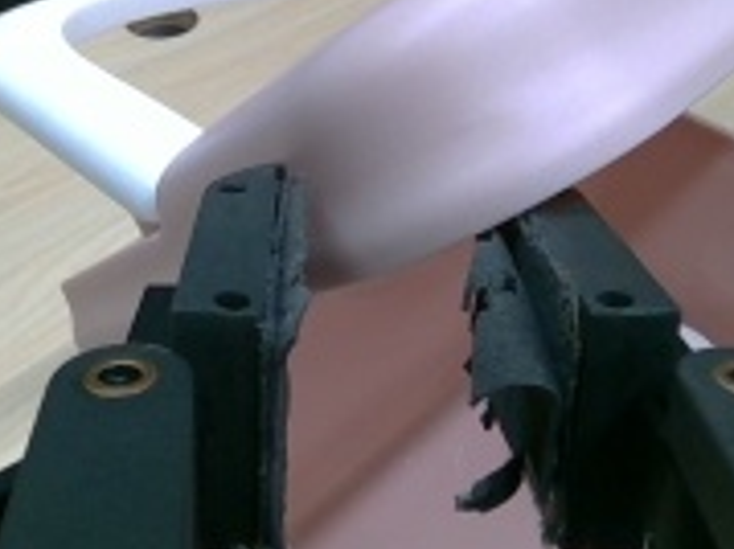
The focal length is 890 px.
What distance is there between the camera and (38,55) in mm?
165

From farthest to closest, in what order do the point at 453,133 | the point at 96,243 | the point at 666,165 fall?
the point at 96,243, the point at 666,165, the point at 453,133

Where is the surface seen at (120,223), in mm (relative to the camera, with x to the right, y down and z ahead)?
(-123, -26, 434)

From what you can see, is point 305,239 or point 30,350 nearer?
point 305,239

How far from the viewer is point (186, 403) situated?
0.067 metres

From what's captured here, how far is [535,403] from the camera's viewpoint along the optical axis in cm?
8.2

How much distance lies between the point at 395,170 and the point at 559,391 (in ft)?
0.100

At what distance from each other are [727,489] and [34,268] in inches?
15.38

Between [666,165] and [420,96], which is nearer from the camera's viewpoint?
[420,96]

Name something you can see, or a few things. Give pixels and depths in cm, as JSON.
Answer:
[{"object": "lid", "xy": [592, 14], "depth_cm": 9.7}]

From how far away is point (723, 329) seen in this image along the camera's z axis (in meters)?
0.335

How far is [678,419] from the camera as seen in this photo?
7.2 cm

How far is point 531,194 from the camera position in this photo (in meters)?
0.096

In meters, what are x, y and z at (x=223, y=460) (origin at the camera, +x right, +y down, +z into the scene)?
(-0.013, 0.016, 0.078)

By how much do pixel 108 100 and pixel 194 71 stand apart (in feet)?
1.305

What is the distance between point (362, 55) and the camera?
9.5cm

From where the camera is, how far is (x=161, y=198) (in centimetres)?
13.6

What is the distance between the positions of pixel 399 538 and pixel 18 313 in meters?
0.193
